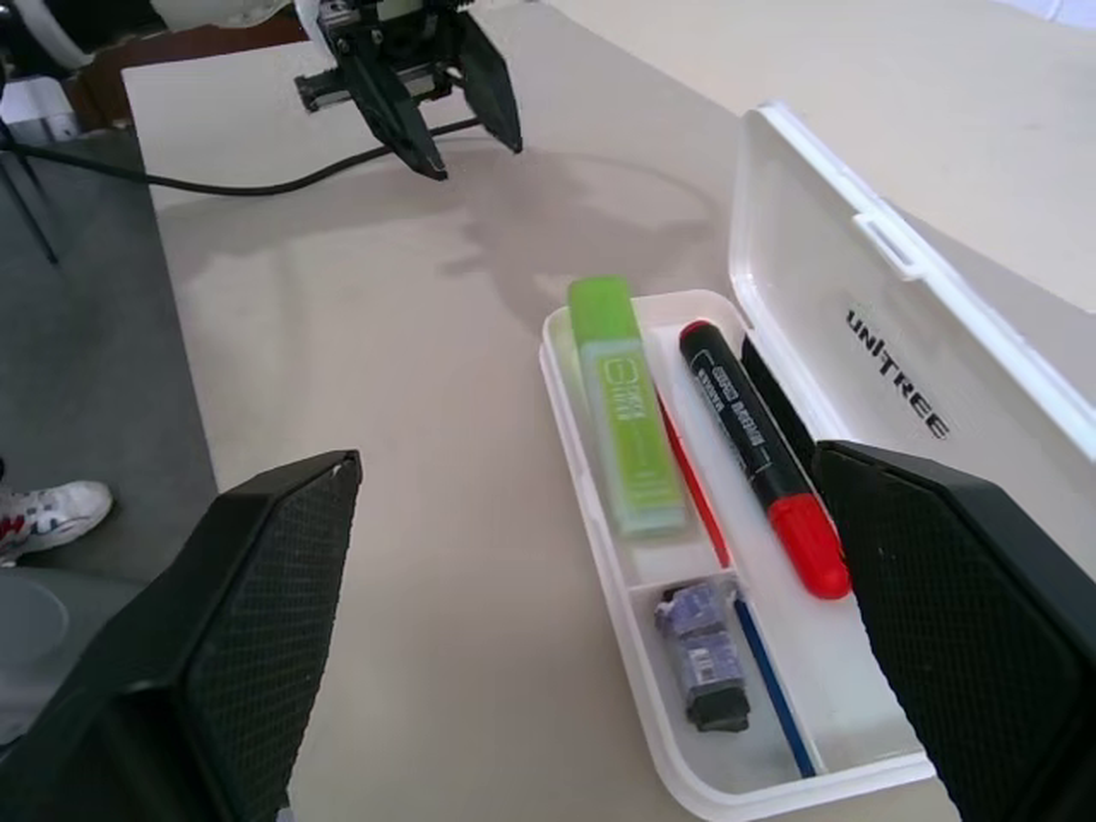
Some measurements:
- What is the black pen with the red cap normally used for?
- It is normally used for writing or drawing bold marks on a surface.
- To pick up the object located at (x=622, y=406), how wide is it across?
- 2.5 centimeters.
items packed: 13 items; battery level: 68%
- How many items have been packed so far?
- 13 items have been packed so far.
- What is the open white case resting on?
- A pale tabletop
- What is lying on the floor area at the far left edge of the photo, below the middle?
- A mostly white shoe
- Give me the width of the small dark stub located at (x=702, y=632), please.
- 1.9 centimeters.
